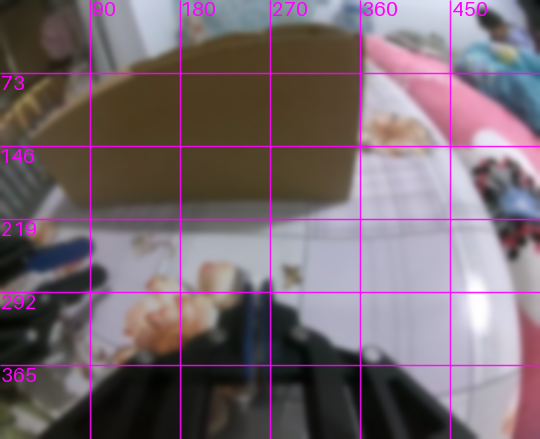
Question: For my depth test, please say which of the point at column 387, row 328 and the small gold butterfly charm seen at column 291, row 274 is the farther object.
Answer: the small gold butterfly charm seen at column 291, row 274

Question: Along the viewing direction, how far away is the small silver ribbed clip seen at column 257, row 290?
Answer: 117 millimeters

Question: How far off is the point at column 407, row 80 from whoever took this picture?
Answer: 308 millimeters

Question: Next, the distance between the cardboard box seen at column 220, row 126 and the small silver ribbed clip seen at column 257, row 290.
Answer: 94 millimeters

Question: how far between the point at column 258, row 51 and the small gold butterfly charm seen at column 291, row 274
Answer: 122 millimeters

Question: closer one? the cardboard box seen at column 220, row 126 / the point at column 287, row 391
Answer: the point at column 287, row 391

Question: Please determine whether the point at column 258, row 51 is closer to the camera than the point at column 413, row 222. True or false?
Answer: true

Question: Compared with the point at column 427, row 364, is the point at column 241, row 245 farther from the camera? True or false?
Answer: true

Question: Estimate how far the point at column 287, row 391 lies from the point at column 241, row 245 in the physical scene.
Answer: 95 millimeters

